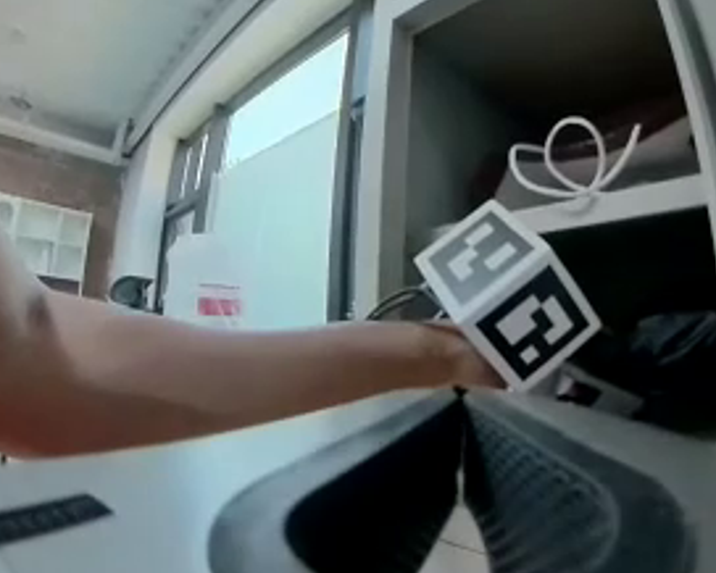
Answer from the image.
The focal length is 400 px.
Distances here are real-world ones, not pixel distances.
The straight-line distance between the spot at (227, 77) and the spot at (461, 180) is 2.60m.
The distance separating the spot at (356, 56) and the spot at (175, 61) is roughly 1.94m.
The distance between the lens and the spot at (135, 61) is 2.72m.
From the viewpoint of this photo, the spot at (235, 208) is 2.45m away.
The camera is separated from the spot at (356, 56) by 1.54m.
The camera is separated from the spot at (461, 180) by 0.43m.
